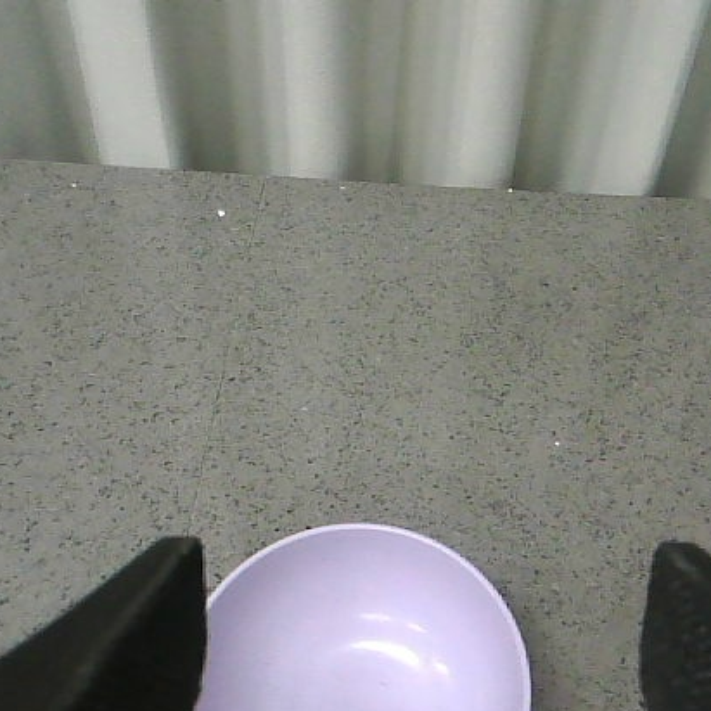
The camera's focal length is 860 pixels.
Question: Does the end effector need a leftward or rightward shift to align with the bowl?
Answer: Left.

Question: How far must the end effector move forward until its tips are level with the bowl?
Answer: Around 19.5cm.

